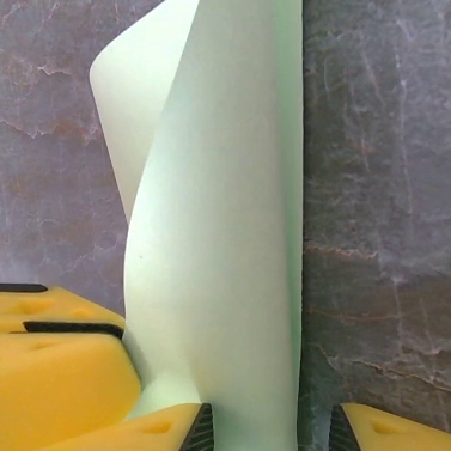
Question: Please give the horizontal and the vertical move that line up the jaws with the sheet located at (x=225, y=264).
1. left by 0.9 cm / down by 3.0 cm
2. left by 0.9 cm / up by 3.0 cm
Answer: 2. left by 0.9 cm / up by 3.0 cm

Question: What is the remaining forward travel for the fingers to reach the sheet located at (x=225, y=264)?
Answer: 1.1 cm.

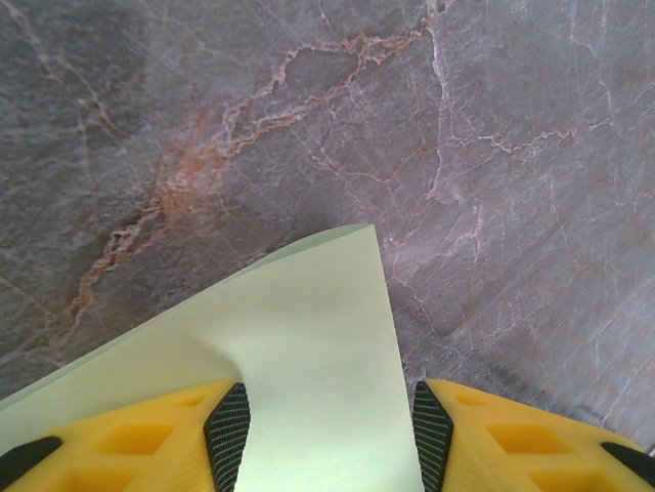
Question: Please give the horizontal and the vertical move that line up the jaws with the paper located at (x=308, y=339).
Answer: Left by 0.5 cm / up by 1.0 cm.

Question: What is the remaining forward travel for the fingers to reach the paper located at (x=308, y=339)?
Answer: 0.8 cm.

